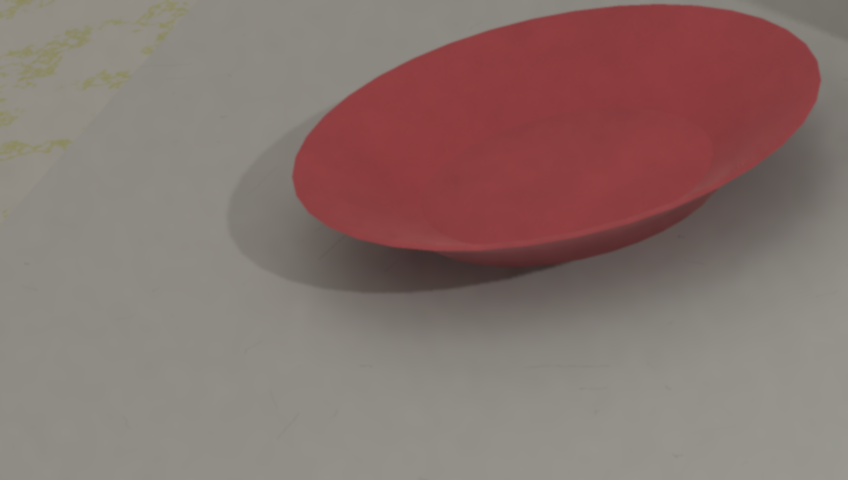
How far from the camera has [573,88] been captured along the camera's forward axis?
2.867ft

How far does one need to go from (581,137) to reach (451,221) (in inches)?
2.06

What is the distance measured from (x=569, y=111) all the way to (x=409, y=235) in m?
0.086

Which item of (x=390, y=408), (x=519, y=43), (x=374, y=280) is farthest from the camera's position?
(x=519, y=43)

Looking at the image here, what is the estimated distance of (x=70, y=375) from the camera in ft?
2.630

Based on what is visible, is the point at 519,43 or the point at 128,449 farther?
the point at 519,43

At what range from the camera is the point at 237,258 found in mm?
842

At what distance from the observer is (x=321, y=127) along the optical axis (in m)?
0.855

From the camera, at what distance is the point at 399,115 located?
86.8cm

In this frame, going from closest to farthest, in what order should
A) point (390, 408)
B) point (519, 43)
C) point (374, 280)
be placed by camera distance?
point (390, 408), point (374, 280), point (519, 43)

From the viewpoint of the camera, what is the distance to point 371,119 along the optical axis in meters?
0.864

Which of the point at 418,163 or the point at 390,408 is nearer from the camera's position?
the point at 390,408

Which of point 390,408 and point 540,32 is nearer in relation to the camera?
point 390,408

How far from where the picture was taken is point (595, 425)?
72.0cm

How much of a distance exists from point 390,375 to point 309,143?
0.106m

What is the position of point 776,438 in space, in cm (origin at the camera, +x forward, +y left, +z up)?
(69.7, -8.0, -4.5)

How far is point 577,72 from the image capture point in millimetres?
877

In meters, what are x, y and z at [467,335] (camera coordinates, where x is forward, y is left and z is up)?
(0.773, -0.011, -0.024)

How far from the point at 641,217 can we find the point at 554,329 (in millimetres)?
36

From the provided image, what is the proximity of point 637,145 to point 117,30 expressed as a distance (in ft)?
8.133

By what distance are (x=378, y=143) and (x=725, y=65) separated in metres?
0.099

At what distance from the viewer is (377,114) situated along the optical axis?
86.6 centimetres

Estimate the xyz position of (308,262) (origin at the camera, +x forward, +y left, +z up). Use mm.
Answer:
(830, 31, -6)
